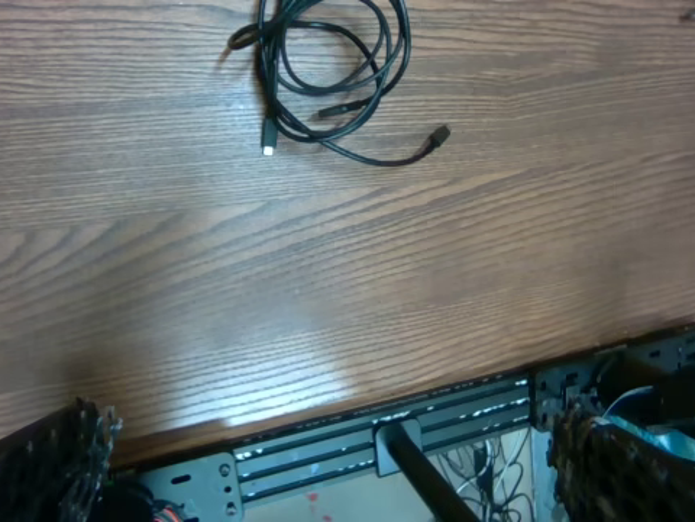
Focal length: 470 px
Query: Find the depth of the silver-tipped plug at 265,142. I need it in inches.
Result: Roughly 15.2 inches
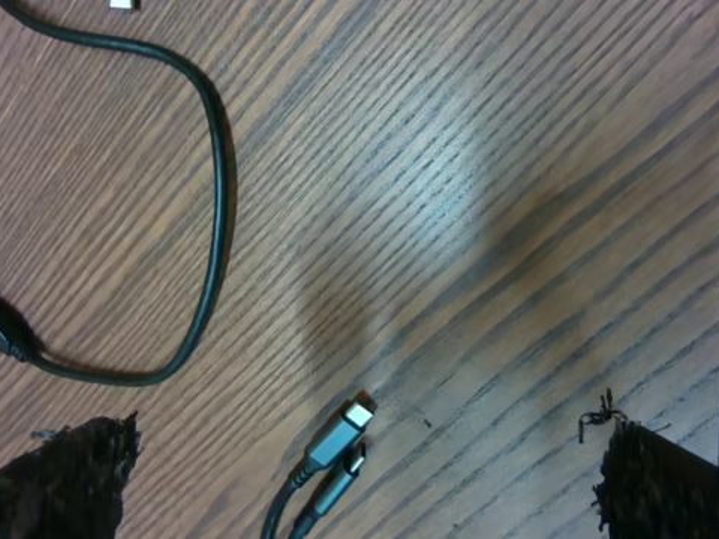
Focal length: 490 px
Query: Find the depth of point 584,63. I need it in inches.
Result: Roughly 5.3 inches
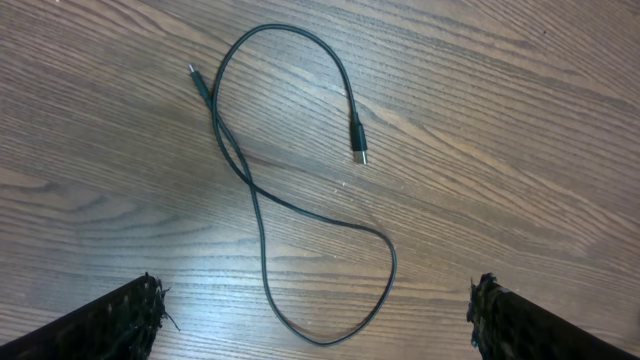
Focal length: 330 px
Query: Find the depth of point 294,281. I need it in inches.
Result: Roughly 13.5 inches
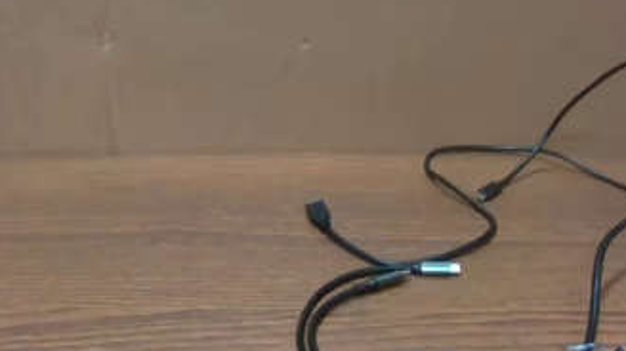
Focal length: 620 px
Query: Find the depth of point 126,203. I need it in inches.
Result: Roughly 20.8 inches
